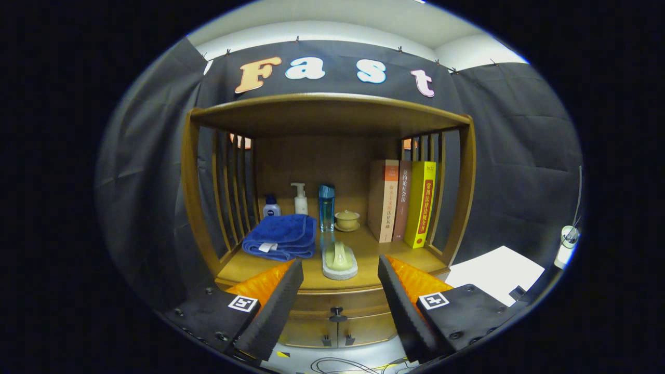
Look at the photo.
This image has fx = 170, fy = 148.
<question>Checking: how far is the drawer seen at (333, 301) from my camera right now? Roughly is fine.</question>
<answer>About 28 centimeters from the camera.</answer>
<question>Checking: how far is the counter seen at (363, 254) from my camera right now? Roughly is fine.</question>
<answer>About 42 centimeters from the camera.</answer>
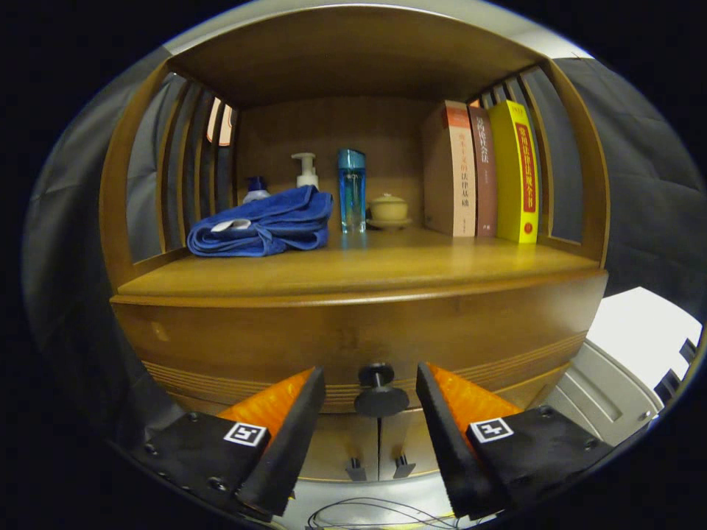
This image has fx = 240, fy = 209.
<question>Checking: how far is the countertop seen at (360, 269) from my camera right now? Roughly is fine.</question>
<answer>About 20 centimeters from the camera.</answer>
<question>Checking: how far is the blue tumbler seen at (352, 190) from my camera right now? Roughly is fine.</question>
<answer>About 44 centimeters from the camera.</answer>
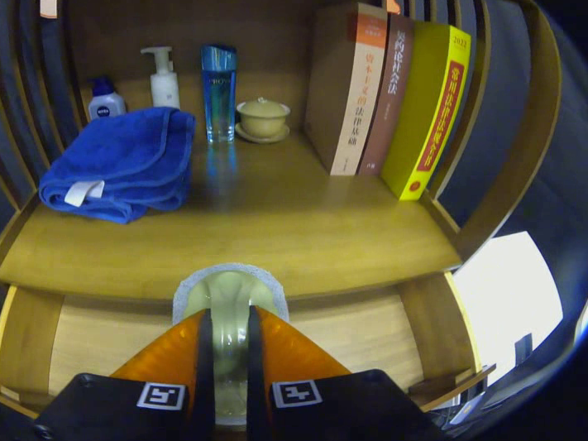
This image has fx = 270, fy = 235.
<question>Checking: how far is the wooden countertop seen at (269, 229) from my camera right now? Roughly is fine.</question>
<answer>About 29 centimeters from the camera.</answer>
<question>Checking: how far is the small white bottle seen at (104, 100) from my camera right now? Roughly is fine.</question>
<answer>About 31 centimeters from the camera.</answer>
